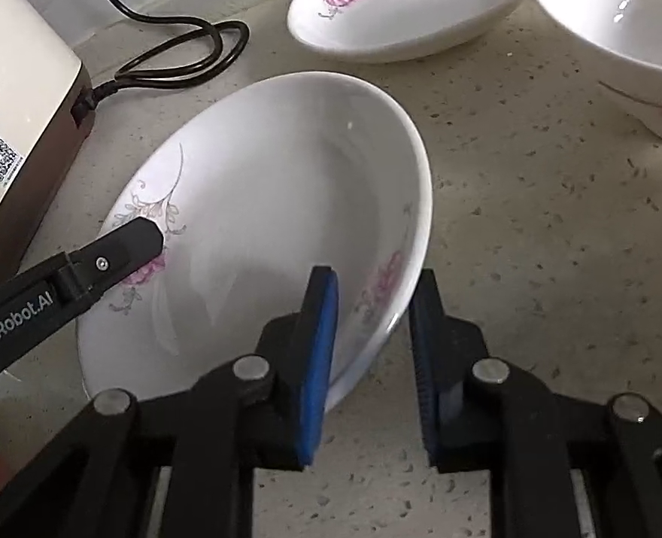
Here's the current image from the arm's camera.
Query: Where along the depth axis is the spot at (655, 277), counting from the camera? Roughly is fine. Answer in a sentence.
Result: The distance from the camera to the spot at (655, 277) is 108mm.
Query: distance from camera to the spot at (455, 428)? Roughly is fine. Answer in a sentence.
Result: Seen from the camera, the spot at (455, 428) lies at a depth of 70mm.
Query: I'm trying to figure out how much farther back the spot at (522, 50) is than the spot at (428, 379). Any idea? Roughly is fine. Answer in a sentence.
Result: The distance from the camera to the spot at (522, 50) exceeds that to the spot at (428, 379) by 89mm.
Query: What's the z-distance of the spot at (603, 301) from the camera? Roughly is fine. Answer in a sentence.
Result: Along the camera's viewing axis, the spot at (603, 301) is 113mm out.
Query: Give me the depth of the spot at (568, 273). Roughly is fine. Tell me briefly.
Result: From the lens, the spot at (568, 273) is about 122mm away.
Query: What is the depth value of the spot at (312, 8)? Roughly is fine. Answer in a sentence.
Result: Looking through the camera, the spot at (312, 8) is about 231mm away.
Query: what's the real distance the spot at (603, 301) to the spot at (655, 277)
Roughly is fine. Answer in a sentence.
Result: The Euclidean distance from the spot at (603, 301) to the spot at (655, 277) measures 17mm.
